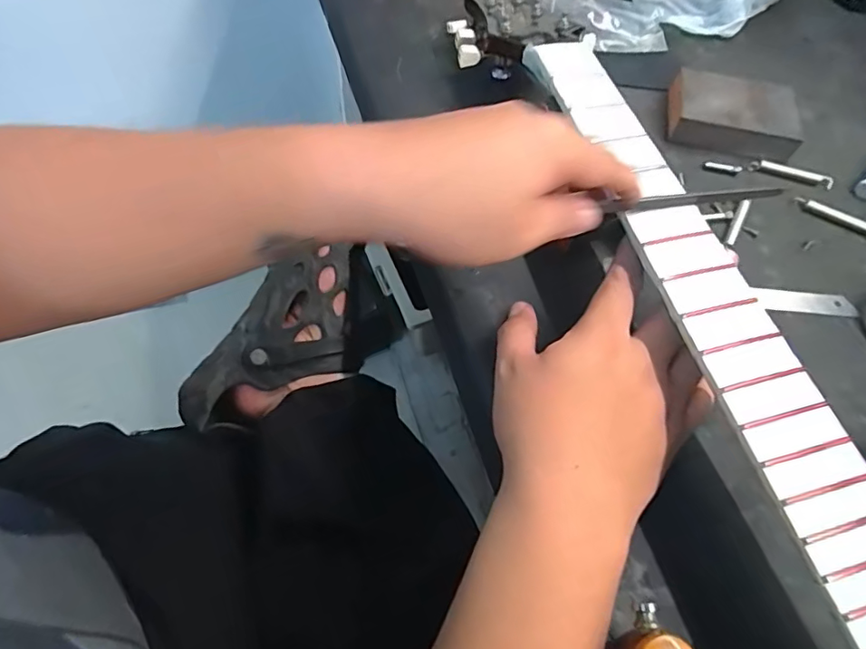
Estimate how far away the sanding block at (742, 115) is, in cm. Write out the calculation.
Edges: (666, 105), (802, 129)
Actual span ≈ 11.9 cm
Span in pixels = √((802 - 666)² + (129 - 105)²) = 138 px
Focal length ≈ 530 px
Distance = focal length · actual span / span in pixels = 530 · 11.9 / 138 = 45.7 cm
